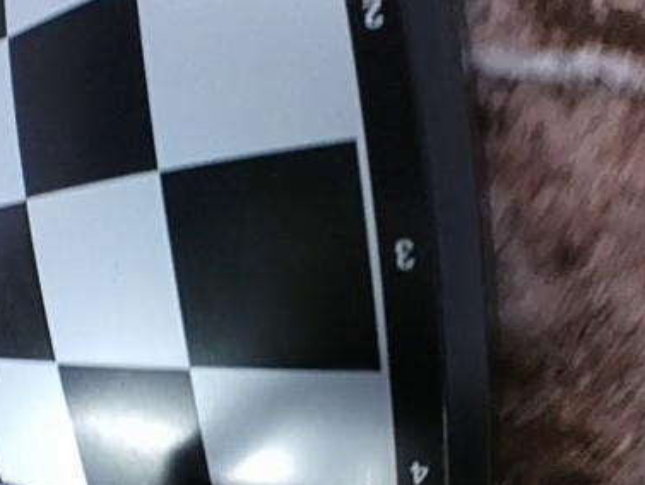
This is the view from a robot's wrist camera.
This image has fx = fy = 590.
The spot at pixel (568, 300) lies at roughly eight centimetres from the camera.
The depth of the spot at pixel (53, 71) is ten centimetres.
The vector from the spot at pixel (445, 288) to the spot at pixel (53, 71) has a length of eight centimetres.
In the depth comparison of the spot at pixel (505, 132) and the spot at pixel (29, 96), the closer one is the spot at pixel (505, 132).
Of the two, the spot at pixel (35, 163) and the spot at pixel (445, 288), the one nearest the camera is the spot at pixel (445, 288).
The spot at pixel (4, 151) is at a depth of eleven centimetres.
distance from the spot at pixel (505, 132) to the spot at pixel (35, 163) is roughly nine centimetres
